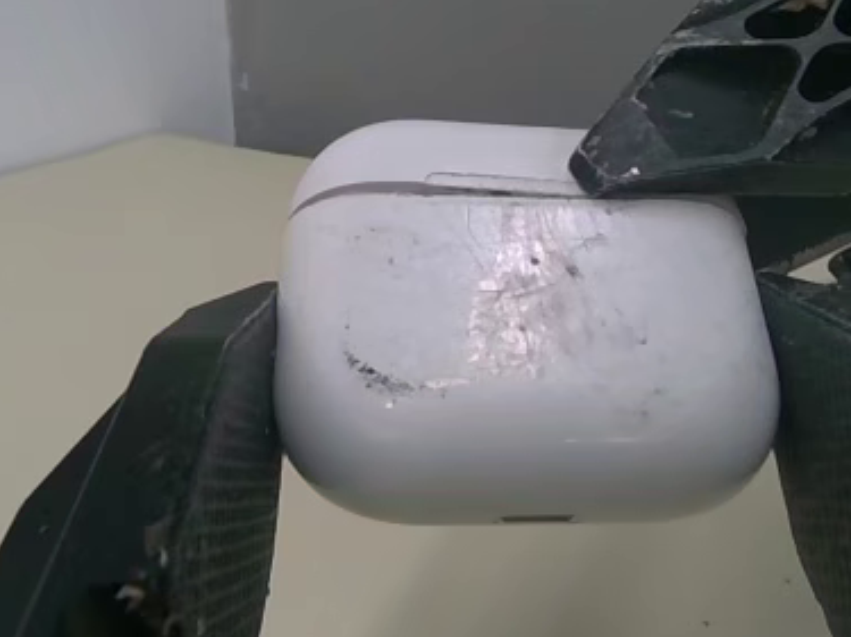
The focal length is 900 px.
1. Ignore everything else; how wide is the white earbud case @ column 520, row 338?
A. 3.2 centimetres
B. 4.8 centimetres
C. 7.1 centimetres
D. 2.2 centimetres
B. 4.8 centimetres
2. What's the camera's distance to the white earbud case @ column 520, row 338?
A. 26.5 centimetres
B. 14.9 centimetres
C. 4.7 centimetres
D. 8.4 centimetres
D. 8.4 centimetres
